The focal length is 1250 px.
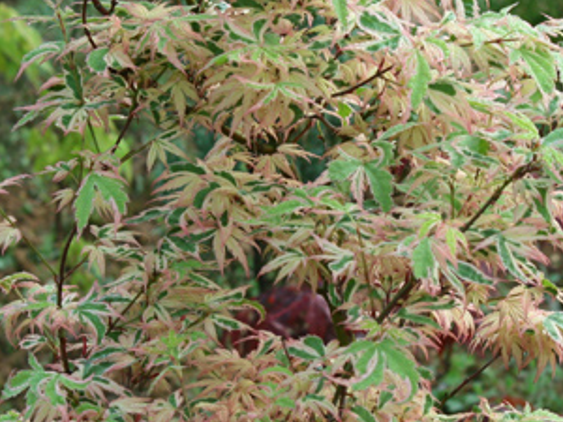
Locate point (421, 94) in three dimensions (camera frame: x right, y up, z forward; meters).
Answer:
(0.19, 0.16, 1.73)

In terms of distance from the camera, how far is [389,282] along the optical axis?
6.24ft

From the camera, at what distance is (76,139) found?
4.12 metres

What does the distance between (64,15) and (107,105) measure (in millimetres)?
166

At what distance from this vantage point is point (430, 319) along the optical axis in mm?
1945

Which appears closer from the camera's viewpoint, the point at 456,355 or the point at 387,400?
the point at 387,400

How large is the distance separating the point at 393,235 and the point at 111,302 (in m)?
0.60

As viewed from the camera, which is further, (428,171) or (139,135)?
(139,135)

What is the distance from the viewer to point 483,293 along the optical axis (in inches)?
81.6

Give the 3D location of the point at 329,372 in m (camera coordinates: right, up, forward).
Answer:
(0.07, -0.23, 1.80)

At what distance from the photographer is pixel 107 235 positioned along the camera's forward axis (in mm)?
2210

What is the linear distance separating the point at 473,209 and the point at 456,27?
27 cm

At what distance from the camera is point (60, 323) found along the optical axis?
6.90 ft

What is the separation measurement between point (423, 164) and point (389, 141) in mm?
64

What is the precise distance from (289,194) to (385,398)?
351 millimetres

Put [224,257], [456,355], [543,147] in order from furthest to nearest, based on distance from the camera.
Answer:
[456,355] > [224,257] > [543,147]

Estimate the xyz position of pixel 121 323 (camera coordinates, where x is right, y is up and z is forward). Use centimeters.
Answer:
(-28, -20, 216)

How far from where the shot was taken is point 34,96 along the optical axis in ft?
17.8

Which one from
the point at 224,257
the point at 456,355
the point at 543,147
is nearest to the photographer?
the point at 543,147

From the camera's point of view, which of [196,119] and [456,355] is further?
[456,355]

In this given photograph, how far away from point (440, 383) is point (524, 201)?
2.69 m

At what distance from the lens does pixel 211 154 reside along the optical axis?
80.0 inches

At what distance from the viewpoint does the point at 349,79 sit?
6.62 feet
